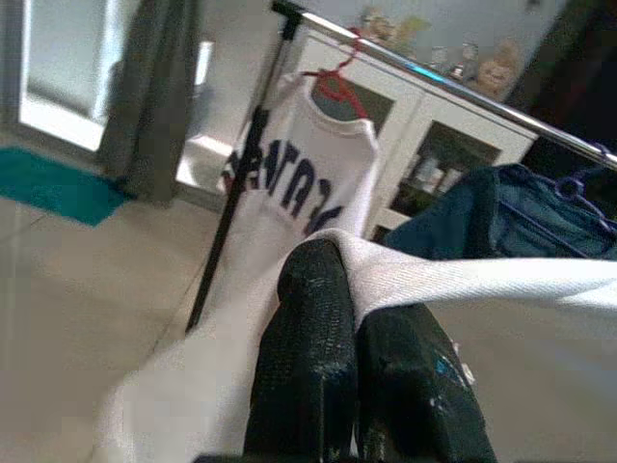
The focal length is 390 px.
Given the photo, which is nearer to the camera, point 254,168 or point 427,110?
point 254,168

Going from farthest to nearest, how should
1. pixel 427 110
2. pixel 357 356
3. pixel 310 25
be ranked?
pixel 427 110
pixel 310 25
pixel 357 356

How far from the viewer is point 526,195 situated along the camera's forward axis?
2.511 ft

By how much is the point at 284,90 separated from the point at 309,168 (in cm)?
14.5

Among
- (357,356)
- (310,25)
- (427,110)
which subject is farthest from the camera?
(427,110)

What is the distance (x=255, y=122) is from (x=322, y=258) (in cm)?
62.0

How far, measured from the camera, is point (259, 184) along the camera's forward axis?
0.74 meters

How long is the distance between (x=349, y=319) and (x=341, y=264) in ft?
0.05

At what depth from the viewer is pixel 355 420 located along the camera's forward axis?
0.208 feet

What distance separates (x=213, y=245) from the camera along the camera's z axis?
0.79 m

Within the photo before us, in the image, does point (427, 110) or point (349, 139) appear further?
point (427, 110)

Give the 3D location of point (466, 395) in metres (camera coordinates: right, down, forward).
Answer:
(0.024, 0.025, 0.061)

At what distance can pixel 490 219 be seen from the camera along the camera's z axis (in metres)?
0.76

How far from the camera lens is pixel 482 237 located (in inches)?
29.93

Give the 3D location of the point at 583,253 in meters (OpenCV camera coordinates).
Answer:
(0.489, 0.034, 0.703)

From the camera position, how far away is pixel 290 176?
2.287 ft

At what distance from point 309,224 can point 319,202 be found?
0.146 feet

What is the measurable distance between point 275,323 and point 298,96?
652 mm

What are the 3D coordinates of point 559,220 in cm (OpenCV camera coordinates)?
(46.4, -2.5, 73.2)

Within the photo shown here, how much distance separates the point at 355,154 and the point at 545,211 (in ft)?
1.36

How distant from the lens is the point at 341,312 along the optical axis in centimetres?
6.5

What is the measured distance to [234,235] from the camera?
804 millimetres
